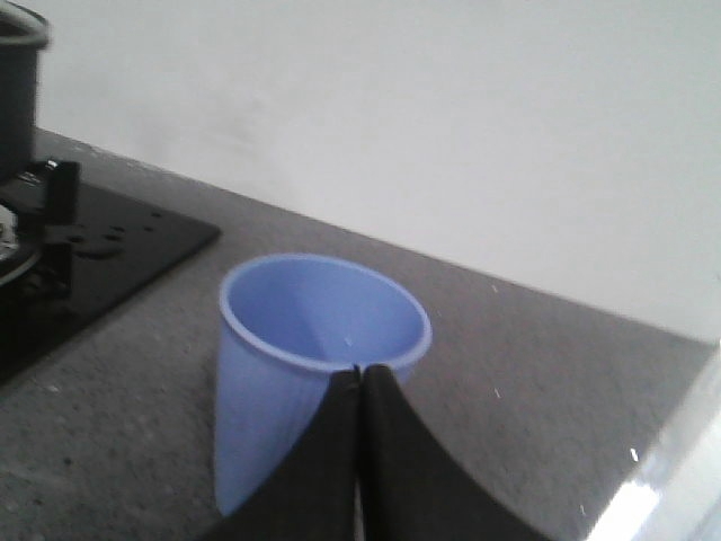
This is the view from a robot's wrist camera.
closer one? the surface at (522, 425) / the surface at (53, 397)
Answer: The surface at (53, 397).
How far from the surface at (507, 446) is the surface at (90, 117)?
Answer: 52.8 cm.
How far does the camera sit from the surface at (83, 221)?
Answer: 42.8 cm.
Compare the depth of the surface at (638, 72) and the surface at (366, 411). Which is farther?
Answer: The surface at (638, 72).
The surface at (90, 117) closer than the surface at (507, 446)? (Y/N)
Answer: N.
